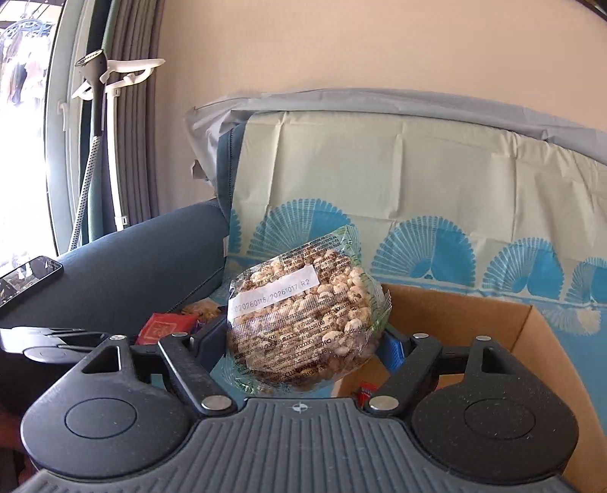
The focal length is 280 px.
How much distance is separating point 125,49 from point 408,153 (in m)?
1.020

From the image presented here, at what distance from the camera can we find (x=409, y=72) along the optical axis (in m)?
0.682

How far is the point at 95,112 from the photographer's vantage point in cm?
57.7

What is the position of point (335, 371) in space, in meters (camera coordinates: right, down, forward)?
(0.013, 0.046, 0.103)

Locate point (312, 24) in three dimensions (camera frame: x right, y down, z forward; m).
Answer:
(0.038, -0.748, 0.692)

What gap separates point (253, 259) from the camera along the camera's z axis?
27.72 inches

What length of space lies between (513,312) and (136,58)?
50.53 inches

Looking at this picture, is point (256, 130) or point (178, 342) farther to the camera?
point (256, 130)

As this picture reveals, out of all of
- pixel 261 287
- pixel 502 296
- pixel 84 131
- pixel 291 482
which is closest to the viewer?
pixel 291 482

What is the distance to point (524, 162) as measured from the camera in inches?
21.19

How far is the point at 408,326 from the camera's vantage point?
421 mm

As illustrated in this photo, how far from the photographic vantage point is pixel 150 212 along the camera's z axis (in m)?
1.011

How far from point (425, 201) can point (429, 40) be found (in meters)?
0.549

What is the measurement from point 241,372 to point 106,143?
0.900 meters

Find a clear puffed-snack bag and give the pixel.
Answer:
(305,309)

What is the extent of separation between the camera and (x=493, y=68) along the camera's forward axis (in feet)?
1.947

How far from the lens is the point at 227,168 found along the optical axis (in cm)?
71.1

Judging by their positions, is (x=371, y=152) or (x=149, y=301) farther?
(x=371, y=152)
